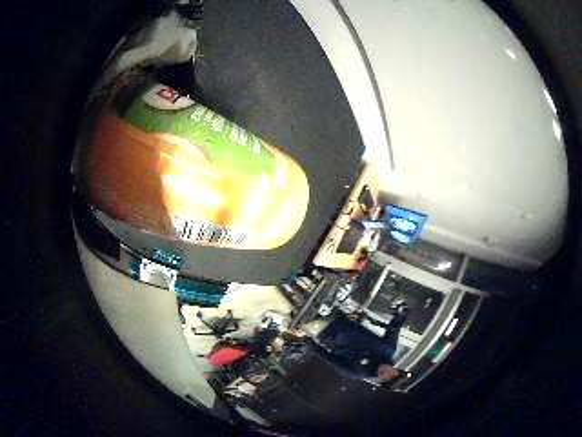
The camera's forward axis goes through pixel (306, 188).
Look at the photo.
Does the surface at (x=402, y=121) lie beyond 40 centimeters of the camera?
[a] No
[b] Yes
b
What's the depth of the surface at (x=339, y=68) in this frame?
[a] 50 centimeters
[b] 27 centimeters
a
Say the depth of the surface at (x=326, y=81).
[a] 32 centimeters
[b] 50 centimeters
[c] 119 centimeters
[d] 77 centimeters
b
